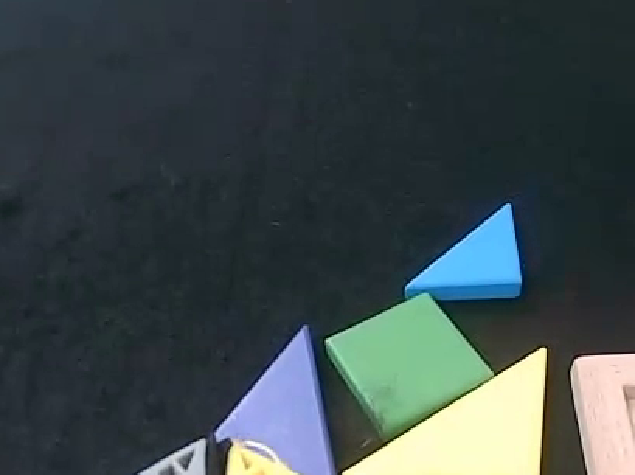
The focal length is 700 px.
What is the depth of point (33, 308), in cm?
24.6
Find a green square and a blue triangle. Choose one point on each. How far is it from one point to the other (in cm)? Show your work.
Green square: at (407, 362), depth ≈ 19.8 cm
Blue triangle: at (478, 269), depth ≈ 21.3 cm
Difference in the image plane ≈ 3.7 cm
Depth difference = 21.3 - 19.8 = 1.5 cm
Total distance = √(difference in the image plane² + depth difference²) = √(3.7² + 1.5²) = 4.0 cm
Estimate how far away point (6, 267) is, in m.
0.259
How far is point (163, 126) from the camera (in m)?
0.287
